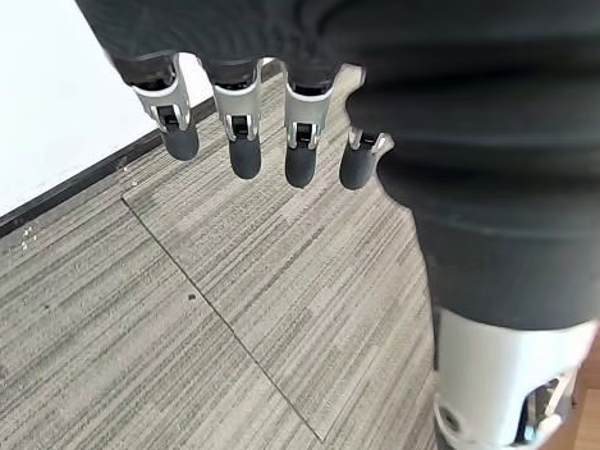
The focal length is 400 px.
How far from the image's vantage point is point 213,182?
2.436 feet

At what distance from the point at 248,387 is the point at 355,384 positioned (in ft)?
0.91

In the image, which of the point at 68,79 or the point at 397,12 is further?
the point at 68,79

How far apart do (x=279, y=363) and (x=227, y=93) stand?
0.66 metres

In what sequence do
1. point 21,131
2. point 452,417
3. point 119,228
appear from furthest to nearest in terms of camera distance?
1. point 119,228
2. point 21,131
3. point 452,417

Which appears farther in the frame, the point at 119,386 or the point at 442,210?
the point at 119,386

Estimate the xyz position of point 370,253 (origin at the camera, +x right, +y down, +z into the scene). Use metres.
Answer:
(0.171, 0.072, 0.981)

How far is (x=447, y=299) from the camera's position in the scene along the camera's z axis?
70 millimetres

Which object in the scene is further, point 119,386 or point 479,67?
point 119,386

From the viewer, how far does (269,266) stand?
77.4 centimetres

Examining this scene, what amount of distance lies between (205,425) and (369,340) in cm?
43.6

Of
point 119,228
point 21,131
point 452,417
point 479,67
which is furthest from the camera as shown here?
point 119,228

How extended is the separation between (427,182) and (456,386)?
1.58 inches

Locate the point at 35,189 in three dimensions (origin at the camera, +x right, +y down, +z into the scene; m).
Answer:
(-0.357, -0.047, 0.529)

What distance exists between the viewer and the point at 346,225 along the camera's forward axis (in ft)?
3.11

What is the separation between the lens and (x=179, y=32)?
0.08m

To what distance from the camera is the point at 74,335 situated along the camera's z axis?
0.53 metres

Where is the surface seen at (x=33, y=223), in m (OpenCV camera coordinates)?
(-0.373, -0.003, 0.543)

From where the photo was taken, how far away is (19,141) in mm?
475

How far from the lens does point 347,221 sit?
37.52 inches

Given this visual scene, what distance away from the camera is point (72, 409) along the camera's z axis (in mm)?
502

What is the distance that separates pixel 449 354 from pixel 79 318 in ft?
1.94

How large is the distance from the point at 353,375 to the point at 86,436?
54.0 centimetres
